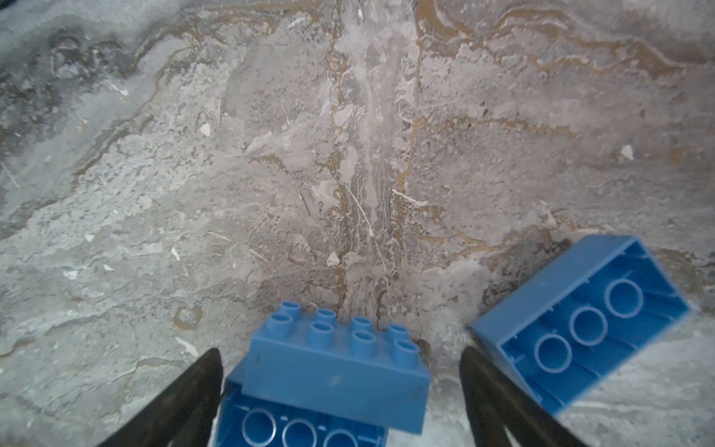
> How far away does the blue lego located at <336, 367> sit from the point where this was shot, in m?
Its depth is about 0.089 meters.
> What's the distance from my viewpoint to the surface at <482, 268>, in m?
0.118 meters, roughly.
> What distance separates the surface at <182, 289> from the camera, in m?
Somewhere near 0.125 meters.
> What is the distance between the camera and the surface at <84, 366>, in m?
Approximately 0.126 meters.
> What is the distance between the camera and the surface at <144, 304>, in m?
About 0.126 meters.
